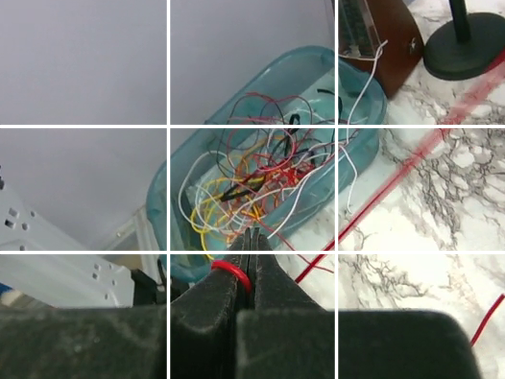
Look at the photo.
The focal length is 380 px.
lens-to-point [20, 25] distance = 487 millimetres.
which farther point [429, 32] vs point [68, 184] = Point [68, 184].
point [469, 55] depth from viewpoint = 478 millimetres.
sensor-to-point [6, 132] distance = 565 millimetres.
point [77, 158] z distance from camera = 632 millimetres.
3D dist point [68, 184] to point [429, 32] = 633 millimetres.
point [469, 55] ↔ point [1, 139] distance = 668 millimetres.
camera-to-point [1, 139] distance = 569 millimetres.
